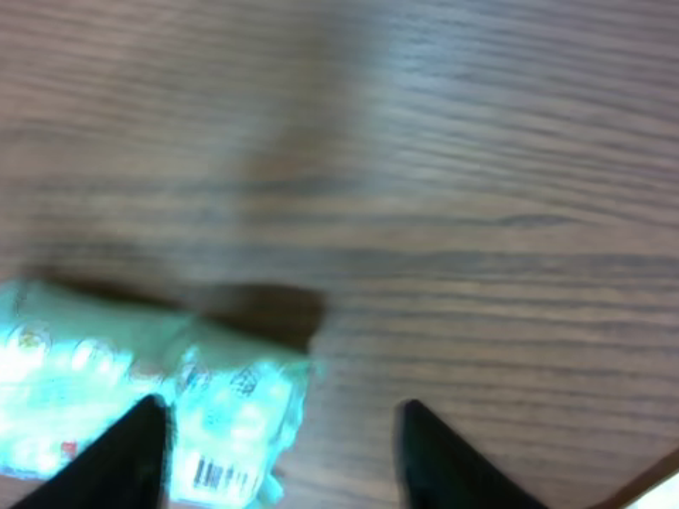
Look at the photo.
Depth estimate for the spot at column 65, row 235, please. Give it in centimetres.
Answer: about 15.5 centimetres
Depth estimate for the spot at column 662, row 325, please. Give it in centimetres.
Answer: about 17.6 centimetres
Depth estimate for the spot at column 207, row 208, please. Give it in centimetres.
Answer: about 15.4 centimetres
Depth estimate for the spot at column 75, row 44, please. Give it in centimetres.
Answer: about 13.6 centimetres
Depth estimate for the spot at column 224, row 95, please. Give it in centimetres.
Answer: about 14.3 centimetres
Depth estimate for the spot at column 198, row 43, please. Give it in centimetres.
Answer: about 13.8 centimetres
